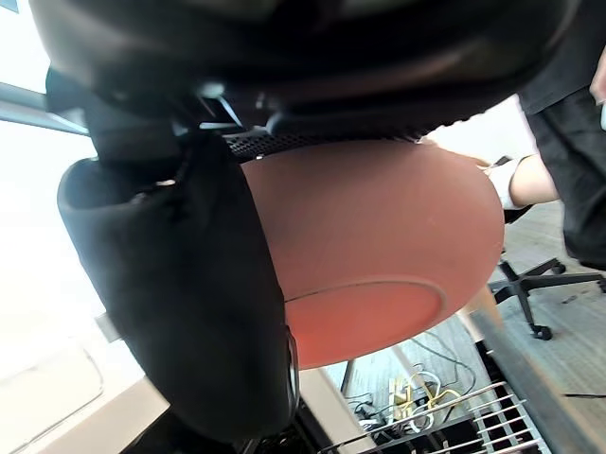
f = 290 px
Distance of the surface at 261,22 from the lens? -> About 3.9 cm.
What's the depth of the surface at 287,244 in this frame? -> About 7.4 cm.
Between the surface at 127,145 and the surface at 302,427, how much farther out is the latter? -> About 43.2 cm.
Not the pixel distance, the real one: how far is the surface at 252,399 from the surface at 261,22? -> About 7.4 cm.
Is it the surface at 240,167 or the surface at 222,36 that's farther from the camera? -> The surface at 240,167.
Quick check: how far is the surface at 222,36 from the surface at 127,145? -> About 2.5 cm.
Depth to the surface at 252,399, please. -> About 6.7 cm.
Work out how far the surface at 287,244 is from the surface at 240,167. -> About 2.3 cm.
